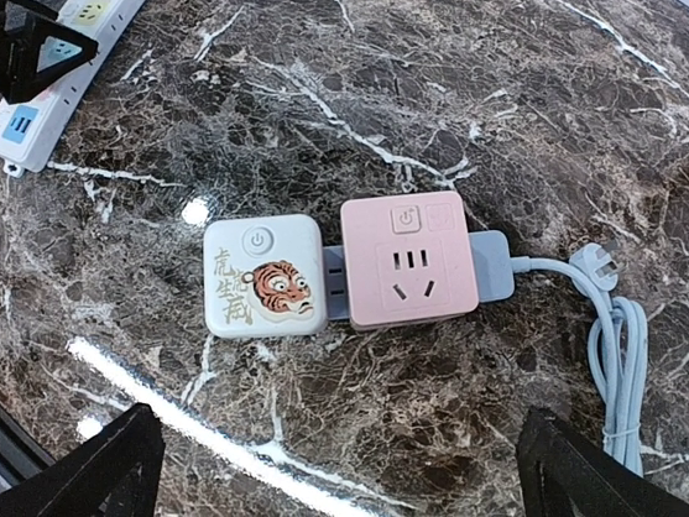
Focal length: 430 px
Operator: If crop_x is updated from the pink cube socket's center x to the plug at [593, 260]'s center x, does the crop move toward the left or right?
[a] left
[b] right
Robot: b
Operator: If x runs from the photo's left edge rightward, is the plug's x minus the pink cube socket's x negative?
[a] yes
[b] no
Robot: b
